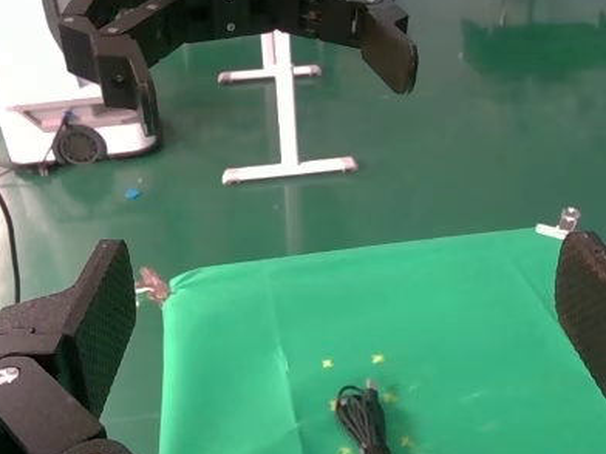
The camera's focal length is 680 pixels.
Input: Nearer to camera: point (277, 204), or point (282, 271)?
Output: point (282, 271)
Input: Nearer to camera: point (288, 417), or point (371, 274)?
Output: point (288, 417)
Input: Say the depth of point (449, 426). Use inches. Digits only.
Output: 28.0
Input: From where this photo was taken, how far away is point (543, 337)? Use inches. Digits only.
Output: 32.2
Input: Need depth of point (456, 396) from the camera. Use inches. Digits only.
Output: 29.4
